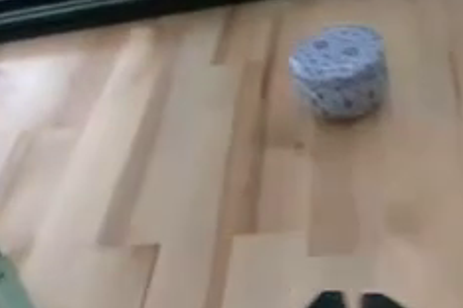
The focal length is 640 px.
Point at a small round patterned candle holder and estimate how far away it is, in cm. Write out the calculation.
Position in the image: (339, 56)
Endpoints: (297, 82), (385, 64)
Apparent size = √((385 − 297)² + (82 − 64)²) = 90 px
True size ≈ 5.5 cm
Depth = focal length × true size / apparent size = 640 × 5.5 / 90 = 39.1 cm
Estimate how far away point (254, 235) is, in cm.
36.3
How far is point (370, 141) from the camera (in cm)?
39.9
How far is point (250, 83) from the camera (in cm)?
47.2
